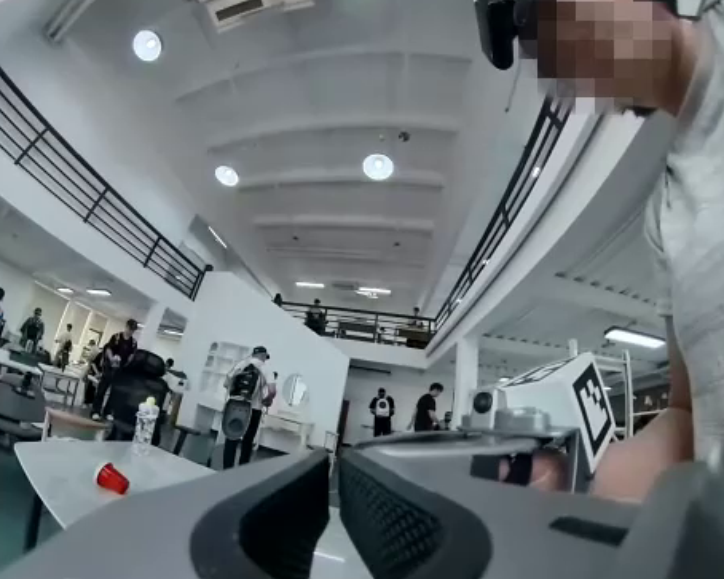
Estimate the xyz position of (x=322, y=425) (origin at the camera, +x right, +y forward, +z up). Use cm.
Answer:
(-65.0, 370.6, -235.8)

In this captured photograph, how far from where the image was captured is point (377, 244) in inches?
300.50

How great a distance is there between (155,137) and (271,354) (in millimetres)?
5218

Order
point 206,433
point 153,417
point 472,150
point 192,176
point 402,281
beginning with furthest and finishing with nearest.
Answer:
1. point 402,281
2. point 192,176
3. point 472,150
4. point 206,433
5. point 153,417

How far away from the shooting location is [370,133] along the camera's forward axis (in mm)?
4734

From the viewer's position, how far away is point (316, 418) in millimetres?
3761

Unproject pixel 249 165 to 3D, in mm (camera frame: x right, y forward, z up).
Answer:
(-2743, 5526, 3273)

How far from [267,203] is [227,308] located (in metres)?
3.52

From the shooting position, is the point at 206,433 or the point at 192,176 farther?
the point at 192,176

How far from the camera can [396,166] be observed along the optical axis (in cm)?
537.6

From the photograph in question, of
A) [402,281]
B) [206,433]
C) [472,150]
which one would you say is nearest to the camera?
[206,433]

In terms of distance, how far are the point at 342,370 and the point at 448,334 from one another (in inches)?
80.00

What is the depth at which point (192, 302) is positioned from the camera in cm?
496.6

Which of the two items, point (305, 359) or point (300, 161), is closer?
point (305, 359)

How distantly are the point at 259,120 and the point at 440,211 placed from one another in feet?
15.76

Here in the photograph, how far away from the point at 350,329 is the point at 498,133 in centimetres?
527.4

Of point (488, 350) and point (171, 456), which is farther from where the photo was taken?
point (488, 350)

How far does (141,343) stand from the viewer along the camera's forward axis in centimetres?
361.2

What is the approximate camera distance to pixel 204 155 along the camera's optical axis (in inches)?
196.75

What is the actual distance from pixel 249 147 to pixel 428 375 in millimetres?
7024

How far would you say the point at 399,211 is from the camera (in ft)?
21.36

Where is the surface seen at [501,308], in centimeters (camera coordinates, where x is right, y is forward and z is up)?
(153.1, 248.6, -16.9)

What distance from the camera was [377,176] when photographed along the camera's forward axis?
4214 mm
